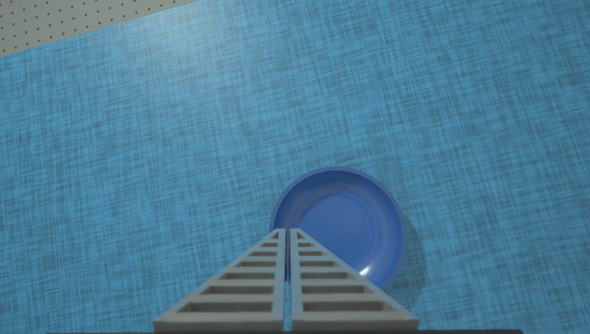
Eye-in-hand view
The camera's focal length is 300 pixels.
distance camera to the bowl located at (346, 220): 22.6 centimetres
distance camera to point (489, 322): 21.1 centimetres
distance camera to point (106, 93): 26.4 centimetres
distance camera to point (98, 220): 25.0 centimetres
distance camera to point (481, 165): 22.5 centimetres
distance camera to point (40, 4): 124.1 centimetres
point (286, 39) camera range: 25.4 centimetres
